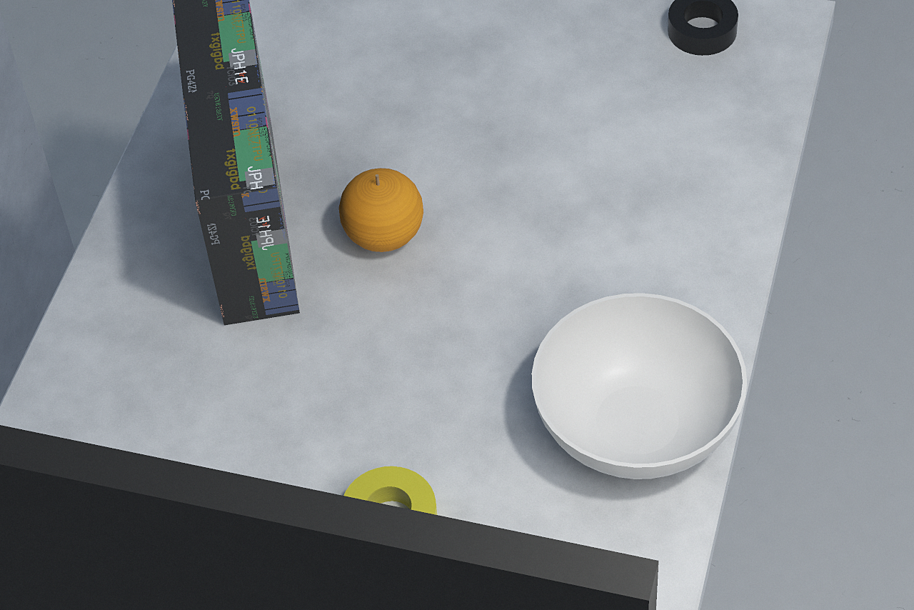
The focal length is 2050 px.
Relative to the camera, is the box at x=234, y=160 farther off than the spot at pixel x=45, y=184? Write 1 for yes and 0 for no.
0
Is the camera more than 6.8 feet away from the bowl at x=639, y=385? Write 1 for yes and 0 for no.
0
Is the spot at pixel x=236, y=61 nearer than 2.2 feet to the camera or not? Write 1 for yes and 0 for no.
0
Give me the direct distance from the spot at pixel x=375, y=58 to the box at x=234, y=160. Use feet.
1.0
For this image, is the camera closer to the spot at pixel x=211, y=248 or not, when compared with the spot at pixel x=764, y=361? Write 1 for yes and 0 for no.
1
